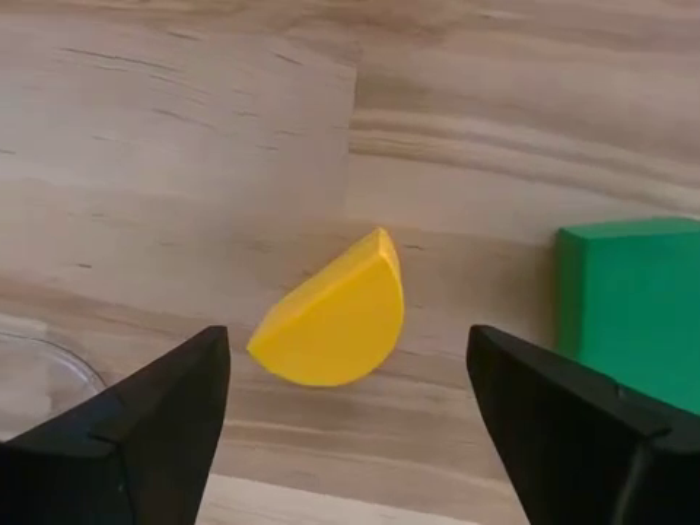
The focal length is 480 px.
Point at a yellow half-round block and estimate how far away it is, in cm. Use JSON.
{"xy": [331, 320], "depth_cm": 10.6}
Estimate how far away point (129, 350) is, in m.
0.146
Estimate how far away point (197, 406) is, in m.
0.083
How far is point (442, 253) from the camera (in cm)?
12.7
